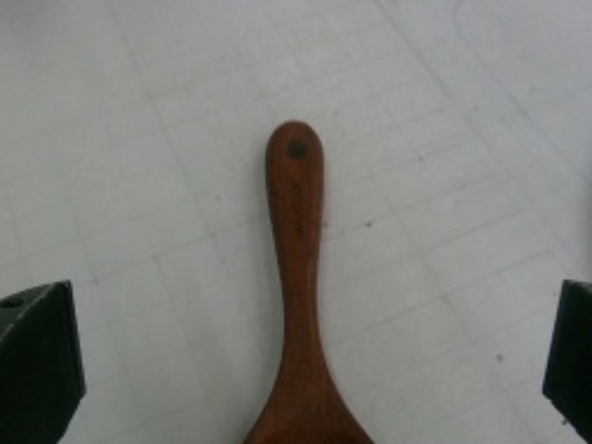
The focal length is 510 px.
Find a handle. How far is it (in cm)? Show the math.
Location: (294, 151)
Edges: (273, 236), (320, 236)
Size in the image = 320 - 273 = 47 px
Physical size ≈ 1.7 cm
Depth = focal length * physical size / size in the image = 510 * 1.7 / 47 = 18.4 cm
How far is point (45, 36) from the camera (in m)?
0.248
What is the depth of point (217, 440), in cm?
17.1
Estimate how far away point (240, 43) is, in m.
0.243
